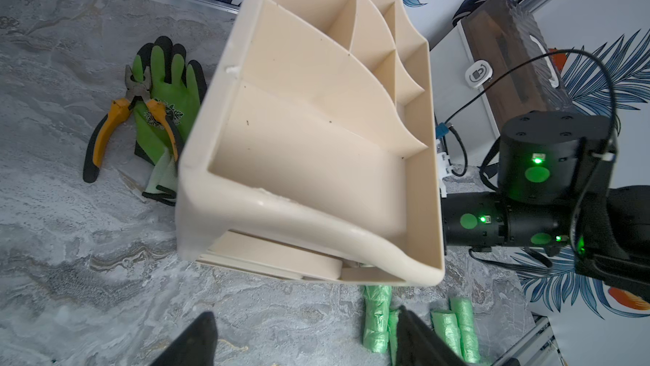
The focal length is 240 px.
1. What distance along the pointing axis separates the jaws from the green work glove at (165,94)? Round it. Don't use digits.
twelve inches
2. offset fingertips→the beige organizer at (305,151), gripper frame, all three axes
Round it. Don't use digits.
left zero inches, up one inch and forward four inches
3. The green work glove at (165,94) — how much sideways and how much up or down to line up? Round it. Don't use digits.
left eight inches and up two inches
